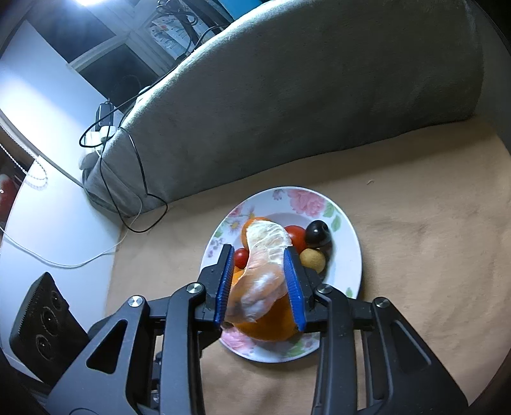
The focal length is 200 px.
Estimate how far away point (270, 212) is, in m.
0.222
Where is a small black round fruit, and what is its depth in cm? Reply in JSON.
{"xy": [318, 235], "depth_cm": 15.9}
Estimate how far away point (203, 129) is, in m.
0.229
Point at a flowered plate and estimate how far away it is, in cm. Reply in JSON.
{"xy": [290, 205], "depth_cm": 20.8}
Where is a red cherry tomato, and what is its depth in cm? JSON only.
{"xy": [297, 232], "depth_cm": 18.0}
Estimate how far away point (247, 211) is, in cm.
23.4
